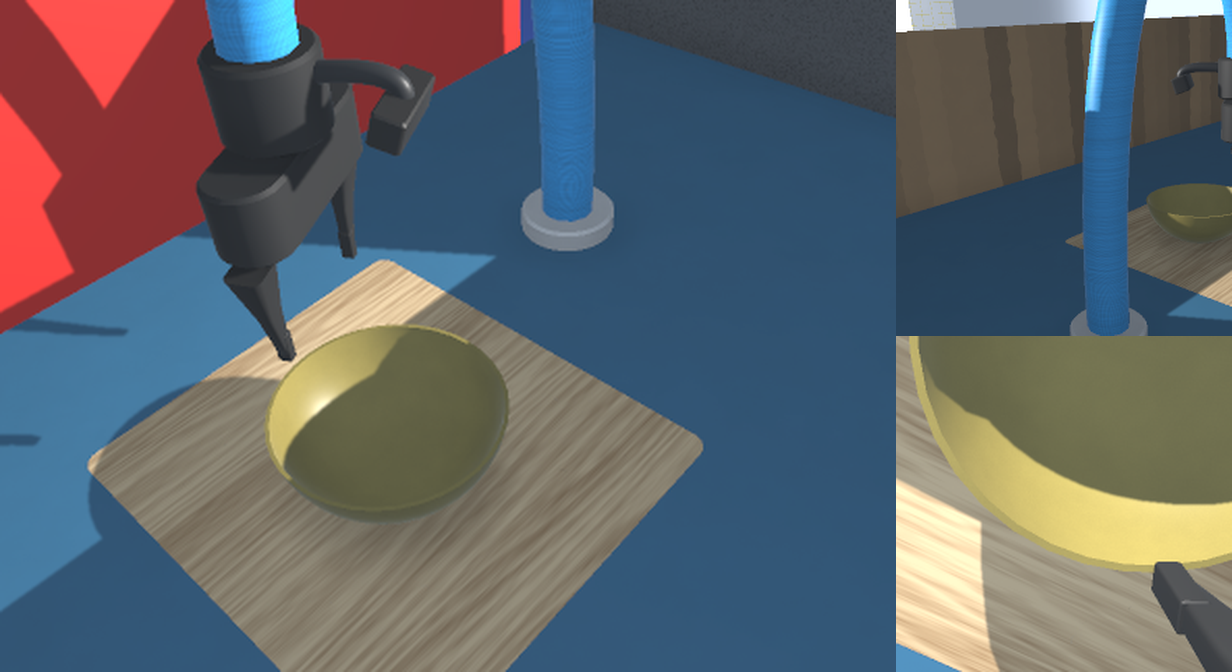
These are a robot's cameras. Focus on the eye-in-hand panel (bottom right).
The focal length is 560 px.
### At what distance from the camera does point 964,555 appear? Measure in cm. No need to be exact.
28

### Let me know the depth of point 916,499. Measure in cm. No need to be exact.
26

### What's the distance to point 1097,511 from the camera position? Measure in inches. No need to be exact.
9

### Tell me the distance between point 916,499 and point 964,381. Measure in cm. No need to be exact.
7

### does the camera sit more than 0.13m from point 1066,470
yes

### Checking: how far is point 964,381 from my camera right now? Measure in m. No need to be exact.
0.21

